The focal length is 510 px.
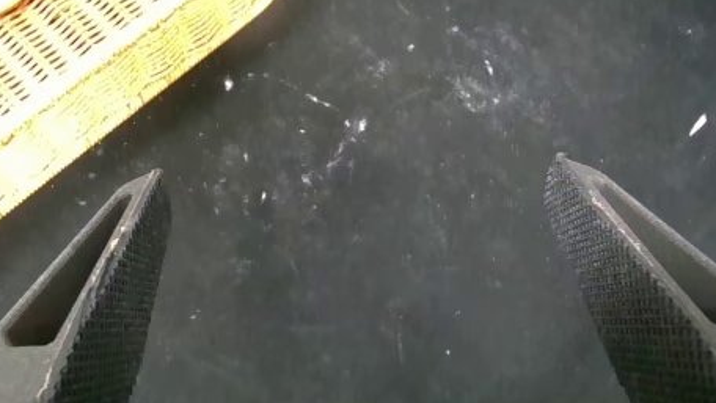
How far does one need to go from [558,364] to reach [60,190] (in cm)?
31.4

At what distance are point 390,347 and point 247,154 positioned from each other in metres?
0.145

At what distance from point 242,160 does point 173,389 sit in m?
0.139

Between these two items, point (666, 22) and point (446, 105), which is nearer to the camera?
point (446, 105)

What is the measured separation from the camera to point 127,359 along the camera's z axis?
0.302ft

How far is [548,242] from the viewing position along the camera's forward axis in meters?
0.328

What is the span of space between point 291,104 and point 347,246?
0.100 m

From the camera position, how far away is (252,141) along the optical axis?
317 millimetres

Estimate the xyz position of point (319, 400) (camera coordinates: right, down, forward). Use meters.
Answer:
(-0.022, 0.111, 0.282)

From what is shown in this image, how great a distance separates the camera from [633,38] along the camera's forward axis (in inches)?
14.96

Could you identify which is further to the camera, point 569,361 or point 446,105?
point 446,105

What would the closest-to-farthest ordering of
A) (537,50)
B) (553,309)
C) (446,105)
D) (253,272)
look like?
(253,272) → (553,309) → (446,105) → (537,50)

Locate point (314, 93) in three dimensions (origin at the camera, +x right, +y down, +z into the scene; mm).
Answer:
(-29, -71, 332)

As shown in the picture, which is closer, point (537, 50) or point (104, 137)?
point (104, 137)

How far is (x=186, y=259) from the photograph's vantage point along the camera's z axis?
0.958 ft

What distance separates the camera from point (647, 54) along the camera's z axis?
378mm

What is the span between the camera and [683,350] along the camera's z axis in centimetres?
8.2

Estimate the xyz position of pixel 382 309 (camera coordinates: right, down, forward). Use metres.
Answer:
(0.014, 0.064, 0.301)

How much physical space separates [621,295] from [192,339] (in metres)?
0.240

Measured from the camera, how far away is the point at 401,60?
34.8cm

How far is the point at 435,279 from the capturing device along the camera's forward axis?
0.311m

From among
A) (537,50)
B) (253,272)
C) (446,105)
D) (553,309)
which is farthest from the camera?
(537,50)

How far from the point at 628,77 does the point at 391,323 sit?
243mm
